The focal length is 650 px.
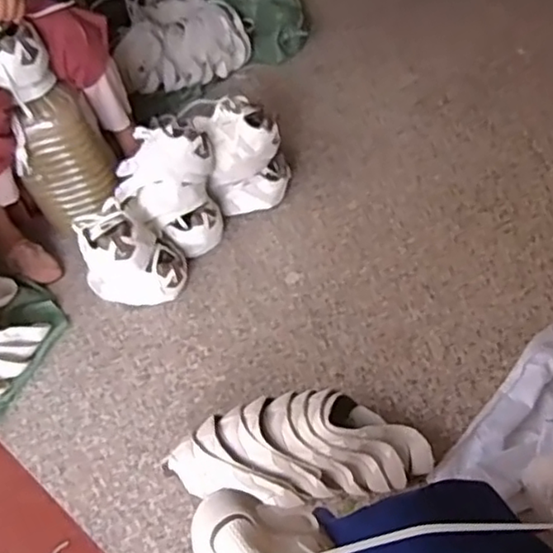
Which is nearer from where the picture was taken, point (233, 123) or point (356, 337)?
point (356, 337)

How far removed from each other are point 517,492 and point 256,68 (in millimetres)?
1450

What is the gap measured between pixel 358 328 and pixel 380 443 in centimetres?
32.9

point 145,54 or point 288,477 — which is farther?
point 145,54

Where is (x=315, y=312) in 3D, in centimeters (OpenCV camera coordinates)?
(8.5, 8.0, 131.4)

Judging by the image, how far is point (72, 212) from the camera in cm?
154.9

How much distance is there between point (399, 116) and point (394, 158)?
159 mm

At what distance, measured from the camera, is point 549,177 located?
142.3 centimetres

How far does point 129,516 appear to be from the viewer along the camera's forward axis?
1.095 m

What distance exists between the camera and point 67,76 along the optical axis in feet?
4.769

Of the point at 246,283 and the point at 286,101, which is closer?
the point at 246,283

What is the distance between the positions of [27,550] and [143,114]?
3.825 feet

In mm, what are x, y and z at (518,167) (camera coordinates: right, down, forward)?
(554, -237, 1468)

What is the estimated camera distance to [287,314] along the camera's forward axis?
1.326m

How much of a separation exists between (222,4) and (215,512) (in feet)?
5.882

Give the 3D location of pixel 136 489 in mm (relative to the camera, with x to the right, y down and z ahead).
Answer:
(-238, 377, 1130)

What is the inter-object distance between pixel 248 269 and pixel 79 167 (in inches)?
16.84

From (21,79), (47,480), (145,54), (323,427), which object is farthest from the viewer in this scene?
(145,54)

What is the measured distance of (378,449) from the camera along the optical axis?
3.189 feet

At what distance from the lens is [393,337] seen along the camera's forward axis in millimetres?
1224

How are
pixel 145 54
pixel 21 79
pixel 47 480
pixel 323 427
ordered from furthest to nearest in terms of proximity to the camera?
pixel 145 54
pixel 21 79
pixel 47 480
pixel 323 427

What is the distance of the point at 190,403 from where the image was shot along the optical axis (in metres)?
1.236

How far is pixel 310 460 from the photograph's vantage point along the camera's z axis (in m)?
0.984
